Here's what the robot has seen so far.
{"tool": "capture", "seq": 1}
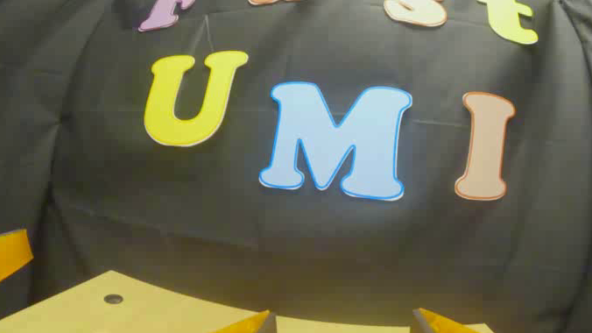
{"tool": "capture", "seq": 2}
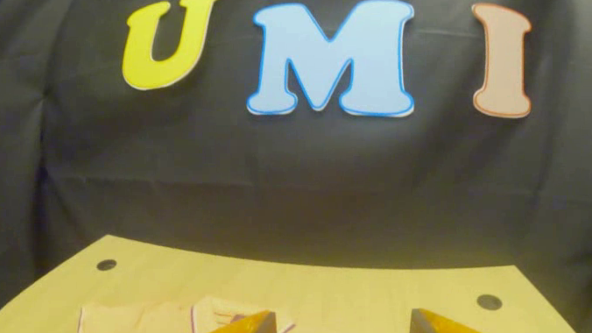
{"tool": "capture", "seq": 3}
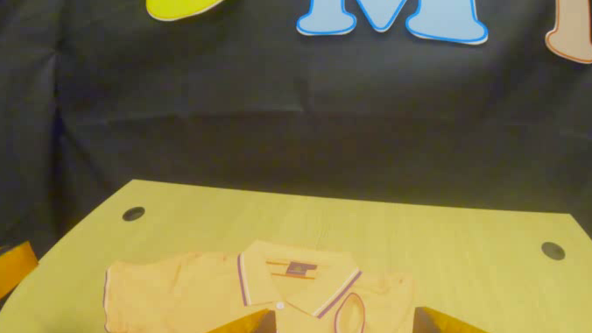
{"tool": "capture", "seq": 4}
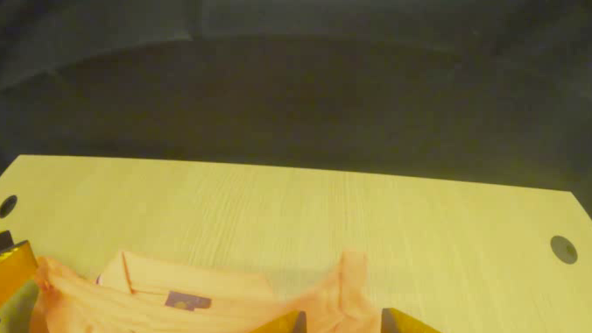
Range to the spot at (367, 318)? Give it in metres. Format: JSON {"estimate_m": 0.187}
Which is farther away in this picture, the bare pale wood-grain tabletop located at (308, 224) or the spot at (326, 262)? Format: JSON {"estimate": "bare pale wood-grain tabletop located at (308, 224)"}
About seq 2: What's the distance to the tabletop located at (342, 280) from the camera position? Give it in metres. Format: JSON {"estimate_m": 0.498}
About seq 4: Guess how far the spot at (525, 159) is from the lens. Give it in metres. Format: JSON {"estimate_m": 0.317}
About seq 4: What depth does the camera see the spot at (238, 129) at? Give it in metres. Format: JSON {"estimate_m": 0.349}
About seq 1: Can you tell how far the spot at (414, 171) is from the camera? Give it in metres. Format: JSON {"estimate_m": 0.607}
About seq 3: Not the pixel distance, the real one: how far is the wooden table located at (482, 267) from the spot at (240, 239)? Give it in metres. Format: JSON {"estimate_m": 0.385}
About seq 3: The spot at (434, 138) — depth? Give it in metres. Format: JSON {"estimate_m": 0.473}
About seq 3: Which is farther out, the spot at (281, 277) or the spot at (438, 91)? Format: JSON {"estimate": "spot at (438, 91)"}
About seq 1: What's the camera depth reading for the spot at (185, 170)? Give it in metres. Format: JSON {"estimate_m": 0.712}
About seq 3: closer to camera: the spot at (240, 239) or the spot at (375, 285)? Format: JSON {"estimate": "spot at (375, 285)"}
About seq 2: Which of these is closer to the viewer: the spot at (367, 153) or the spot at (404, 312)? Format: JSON {"estimate": "spot at (404, 312)"}
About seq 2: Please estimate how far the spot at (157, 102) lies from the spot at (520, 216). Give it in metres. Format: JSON {"estimate_m": 0.938}
